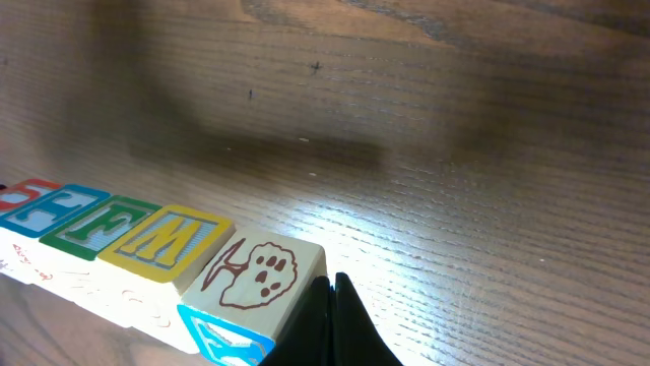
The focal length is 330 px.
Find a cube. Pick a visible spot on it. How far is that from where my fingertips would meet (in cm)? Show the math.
Where the fingertips would meet: pixel (321, 302), depth: about 9.5 cm
Cube: pixel (156, 258), depth: about 9.9 cm
Ahead = object depth - fingertip depth = 9.9 - 9.5 = 0.4 cm
Right of the fingertips: about -5.0 cm
Down from the fingertips: about -1.2 cm
Distance = sqrt(ahead^2 + right^2 + down^2) = sqrt(0.4^2 + (-5.0)^2 + (-1.2)^2) = 5.2 cm
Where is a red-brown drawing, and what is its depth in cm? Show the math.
Position in the image: (265, 279)
Edges: (229, 306), (276, 244)
Size in pixels = sqrt((276 - 229)^2 + (306 - 244)^2) = 78 px
Physical size: about 2.3 cm
Depth = focal length * physical size / size in pixels = 330 * 2.3 / 78 = 9.7 cm
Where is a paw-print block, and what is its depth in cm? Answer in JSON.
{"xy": [240, 298], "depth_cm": 8.8}
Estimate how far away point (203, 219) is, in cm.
11.4
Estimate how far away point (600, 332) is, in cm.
13.1
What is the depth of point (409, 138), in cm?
14.6
